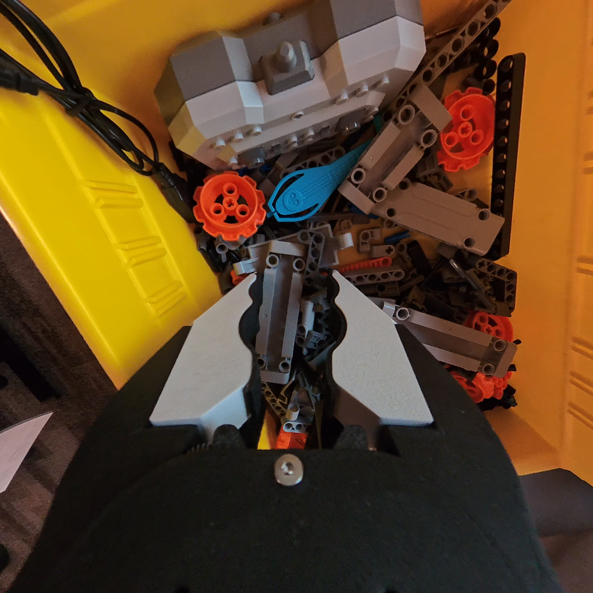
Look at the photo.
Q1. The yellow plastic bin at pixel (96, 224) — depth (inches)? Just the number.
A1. 3.5

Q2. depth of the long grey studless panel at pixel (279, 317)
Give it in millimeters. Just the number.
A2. 147

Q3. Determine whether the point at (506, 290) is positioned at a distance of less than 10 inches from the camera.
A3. yes

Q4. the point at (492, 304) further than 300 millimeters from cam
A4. no

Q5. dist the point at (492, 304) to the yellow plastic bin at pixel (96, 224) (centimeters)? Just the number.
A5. 20.4

